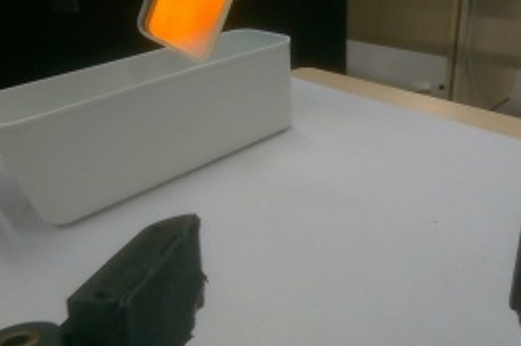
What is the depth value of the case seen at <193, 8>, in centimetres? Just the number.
38.0

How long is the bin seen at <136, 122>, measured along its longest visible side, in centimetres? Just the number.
25.6

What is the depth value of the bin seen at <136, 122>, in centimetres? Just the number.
34.9

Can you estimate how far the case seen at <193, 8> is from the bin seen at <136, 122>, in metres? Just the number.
0.117

